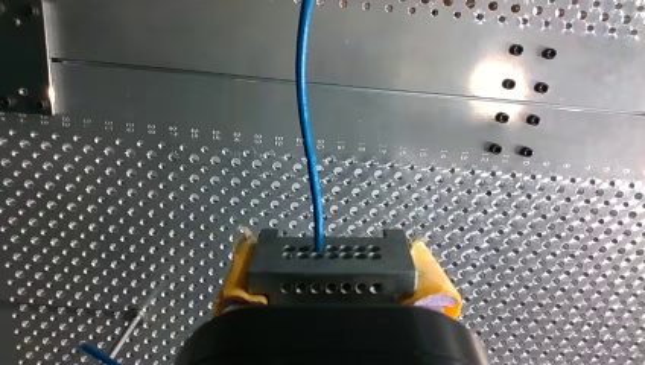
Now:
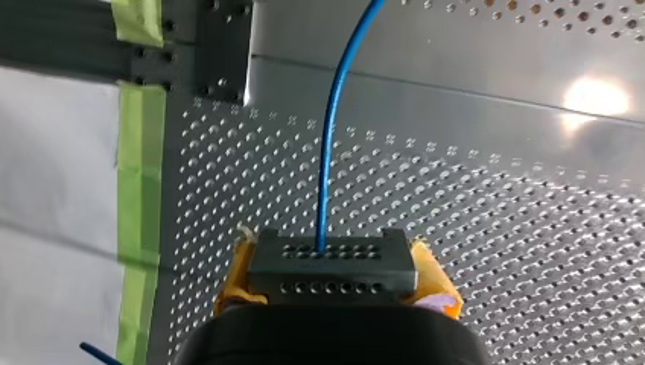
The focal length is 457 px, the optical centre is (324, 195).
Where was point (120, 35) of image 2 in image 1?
out of view
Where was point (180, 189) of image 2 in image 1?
[2, 213]
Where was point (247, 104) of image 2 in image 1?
[56, 112]
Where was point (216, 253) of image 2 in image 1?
[55, 277]
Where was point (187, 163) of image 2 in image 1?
[3, 184]
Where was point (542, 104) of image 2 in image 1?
[358, 85]
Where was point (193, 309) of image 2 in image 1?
[41, 341]
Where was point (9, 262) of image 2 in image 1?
out of view
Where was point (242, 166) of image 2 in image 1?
[65, 180]
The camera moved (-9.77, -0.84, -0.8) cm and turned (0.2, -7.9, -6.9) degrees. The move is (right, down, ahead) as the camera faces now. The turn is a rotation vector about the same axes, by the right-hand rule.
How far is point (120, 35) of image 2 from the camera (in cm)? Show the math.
Match in image 1: out of view, so can't triangulate
Depth ≈ 46.1 cm
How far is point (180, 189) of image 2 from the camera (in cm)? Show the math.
Match in image 1: (2, 213)
Lens distortion: small
Without the rotation = (2, 213) rotated by (-0.2, 7.9, 6.9) degrees = (88, 181)
Disparity in x = 88 - 180 = -92 px
Pixels from centre = 88 - 324 = -236 px
Depth = (focal length × move right - pixels from centre × move ahead) / disparity = (457 × (-9.77) - (-236) × (-0.8)) / (-92) = (-4464.89 - 188.8) / (-92) = -4653.69 / (-92) = 50.6 cm
